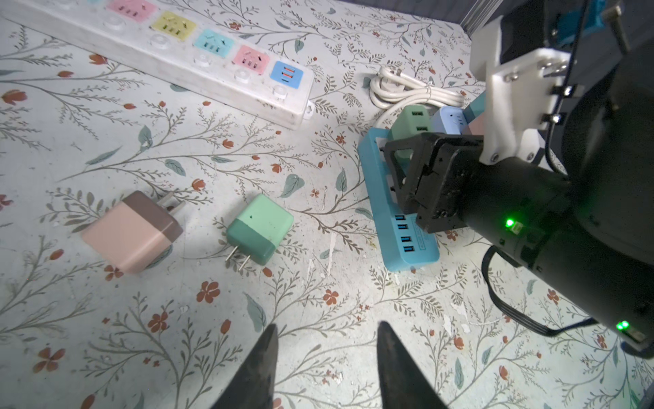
Q: from the fingertips to the pink-and-brown adapter, what's the x, y, z offset in centimetres? axes are x forward, y right, z down.
A: 7.1, -13.6, -3.4
